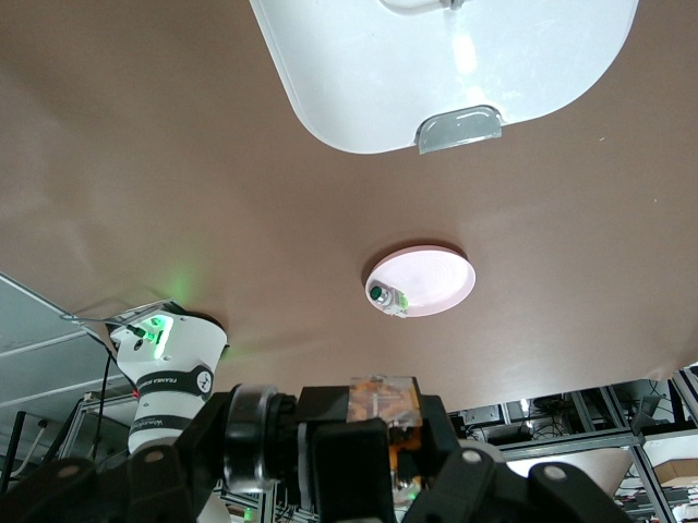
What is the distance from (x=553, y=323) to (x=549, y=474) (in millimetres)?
813

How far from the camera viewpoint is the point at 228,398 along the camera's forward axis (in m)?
0.148

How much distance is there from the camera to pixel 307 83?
0.961ft

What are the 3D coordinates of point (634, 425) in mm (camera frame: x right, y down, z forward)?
(1020, 578, 1517)

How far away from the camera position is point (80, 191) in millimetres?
543

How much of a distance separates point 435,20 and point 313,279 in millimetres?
486

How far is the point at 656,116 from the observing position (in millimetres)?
489

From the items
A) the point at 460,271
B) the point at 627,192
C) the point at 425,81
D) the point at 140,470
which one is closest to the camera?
the point at 140,470

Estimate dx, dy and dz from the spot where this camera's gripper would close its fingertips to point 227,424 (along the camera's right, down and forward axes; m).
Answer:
(-0.030, -0.011, -0.028)

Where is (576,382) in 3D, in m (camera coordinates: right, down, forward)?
(0.561, 0.293, 1.052)

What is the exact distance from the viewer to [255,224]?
1.970 ft

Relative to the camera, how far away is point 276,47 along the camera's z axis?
274mm

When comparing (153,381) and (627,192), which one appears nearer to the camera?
(627,192)

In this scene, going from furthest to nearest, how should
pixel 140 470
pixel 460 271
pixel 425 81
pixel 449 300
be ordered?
pixel 449 300
pixel 460 271
pixel 425 81
pixel 140 470

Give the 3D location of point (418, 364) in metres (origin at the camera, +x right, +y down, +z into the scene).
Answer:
(0.147, 0.220, 0.945)

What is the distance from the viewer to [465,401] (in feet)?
3.675

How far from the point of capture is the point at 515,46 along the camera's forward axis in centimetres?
27.6

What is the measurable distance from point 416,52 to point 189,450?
26.5 centimetres

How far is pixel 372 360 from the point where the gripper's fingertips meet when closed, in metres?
0.774

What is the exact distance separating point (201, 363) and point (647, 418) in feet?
5.954

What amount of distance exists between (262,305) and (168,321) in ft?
0.545

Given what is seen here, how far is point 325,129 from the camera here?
0.321 meters

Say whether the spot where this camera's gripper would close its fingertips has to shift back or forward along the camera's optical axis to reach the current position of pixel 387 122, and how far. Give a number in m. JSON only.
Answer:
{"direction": "forward", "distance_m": 0.153}

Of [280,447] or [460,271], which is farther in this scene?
[460,271]

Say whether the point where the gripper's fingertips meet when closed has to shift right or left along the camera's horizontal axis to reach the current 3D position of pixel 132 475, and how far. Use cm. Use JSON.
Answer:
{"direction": "left", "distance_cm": 4.5}

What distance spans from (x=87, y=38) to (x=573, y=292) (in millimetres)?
785

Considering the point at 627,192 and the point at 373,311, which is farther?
the point at 373,311
